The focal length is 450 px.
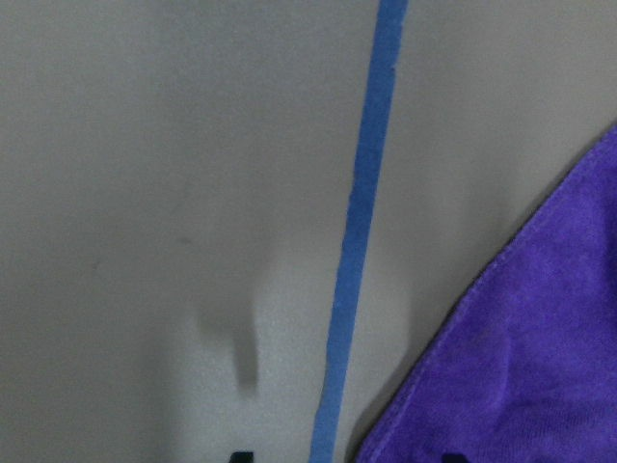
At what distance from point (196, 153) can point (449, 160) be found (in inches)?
3.65

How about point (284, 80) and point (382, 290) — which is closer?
point (284, 80)

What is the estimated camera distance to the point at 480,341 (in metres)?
0.182

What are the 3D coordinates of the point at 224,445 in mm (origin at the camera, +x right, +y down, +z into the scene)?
(-35, 88, 182)

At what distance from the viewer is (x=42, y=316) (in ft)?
0.532

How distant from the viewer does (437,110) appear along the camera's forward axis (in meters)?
0.162

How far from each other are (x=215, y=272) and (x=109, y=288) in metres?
0.039

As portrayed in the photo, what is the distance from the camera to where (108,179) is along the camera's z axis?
0.154 meters

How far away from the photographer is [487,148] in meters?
0.167

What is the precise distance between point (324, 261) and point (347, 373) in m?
0.049

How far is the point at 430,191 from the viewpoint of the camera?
0.169 m

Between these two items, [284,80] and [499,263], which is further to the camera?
[499,263]

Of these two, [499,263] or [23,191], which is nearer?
[23,191]

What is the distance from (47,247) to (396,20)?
14.5 cm

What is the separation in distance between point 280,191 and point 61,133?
76 mm

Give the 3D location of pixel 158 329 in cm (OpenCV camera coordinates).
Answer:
(-5.7, 3.8, 16.8)

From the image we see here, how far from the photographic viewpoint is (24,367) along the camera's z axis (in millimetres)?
165

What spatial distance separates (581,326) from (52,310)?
210 millimetres

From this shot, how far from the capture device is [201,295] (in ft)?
0.549

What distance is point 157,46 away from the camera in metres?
0.147

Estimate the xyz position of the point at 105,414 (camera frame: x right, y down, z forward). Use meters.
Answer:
(-0.080, 0.072, 0.173)
